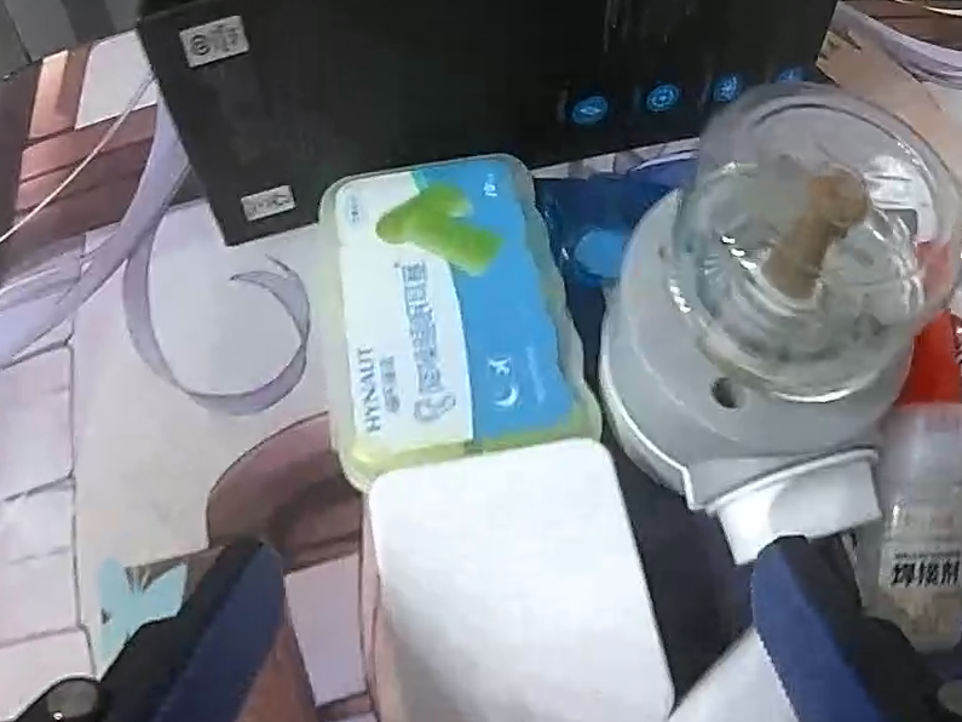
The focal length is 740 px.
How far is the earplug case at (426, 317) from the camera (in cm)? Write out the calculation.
Actual size ≈ 5.2 cm
Edges: (324, 340), (563, 288)
Apparent size = √((563 − 324)² + (340 − 288)²) = 245 px
Depth = focal length × actual size / apparent size = 740 × 5.2 / 245 = 15.7 cm
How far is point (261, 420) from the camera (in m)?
0.158
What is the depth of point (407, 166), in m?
0.178
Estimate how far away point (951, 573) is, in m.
0.122
